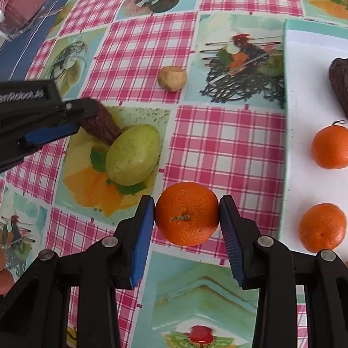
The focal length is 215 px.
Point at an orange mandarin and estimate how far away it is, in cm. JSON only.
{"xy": [186, 214], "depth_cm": 10.8}
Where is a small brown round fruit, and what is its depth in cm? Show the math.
Pixel: (172, 77)
Endpoints: (157, 77), (186, 80)
Apparent size = √((186 − 157)² + (80 − 77)²) = 29 px
True size ≈ 2.5 cm
Depth = focal length × true size ÷ apparent size = 215 × 2.5 ÷ 29 = 18.5 cm
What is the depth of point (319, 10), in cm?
17.9
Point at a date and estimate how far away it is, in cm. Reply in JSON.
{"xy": [102, 126], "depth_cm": 18.1}
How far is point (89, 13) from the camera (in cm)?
27.7
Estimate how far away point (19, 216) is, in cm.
20.5
